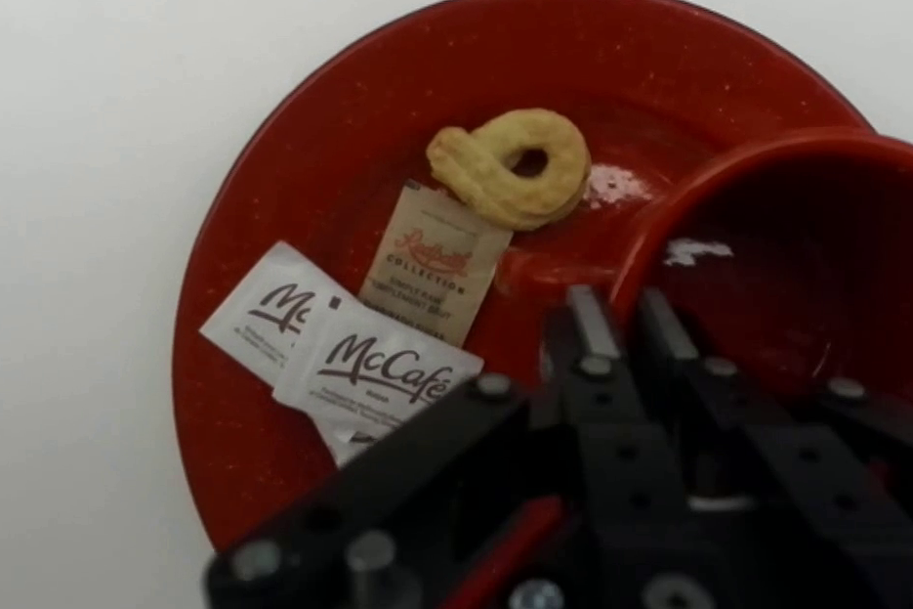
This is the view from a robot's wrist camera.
how wide the tan packet seen at (442,246) is? In centimeters, please. Digits only.
4.1

Compute the norm of the vector from the red cup seen at (837,256) to the red plate seen at (672,85). In centimeters, please. Digits only.
7.6

Estimate the distance between the camera and the red plate seen at (672,85). In centimeters, please. Digits only.
23.9

In this picture, how far from the camera is the red cup seen at (837,256)? In centimeters, please. Digits only.
20.9

